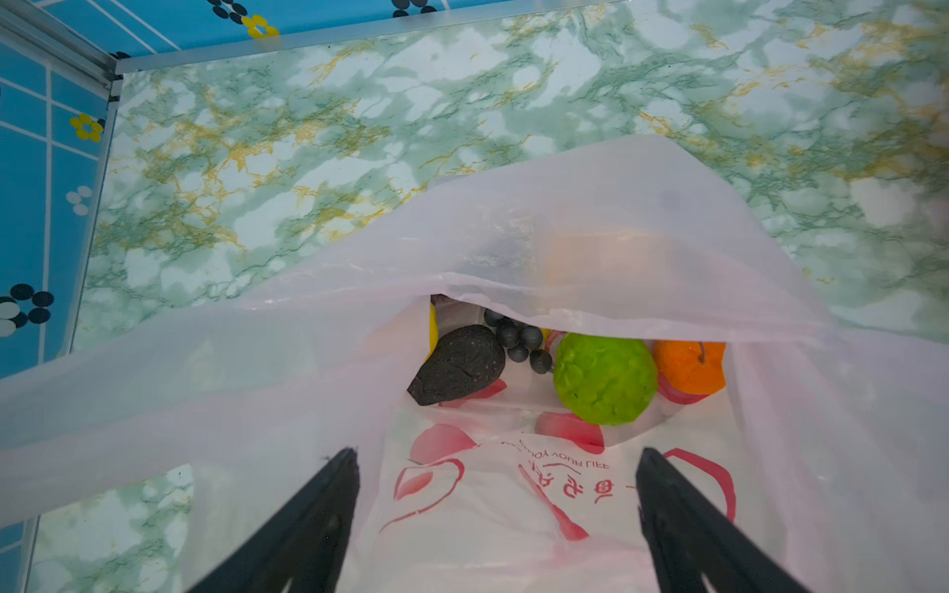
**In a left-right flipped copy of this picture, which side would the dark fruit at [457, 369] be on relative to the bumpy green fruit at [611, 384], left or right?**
right

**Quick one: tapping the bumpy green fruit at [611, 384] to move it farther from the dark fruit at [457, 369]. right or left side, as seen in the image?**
left

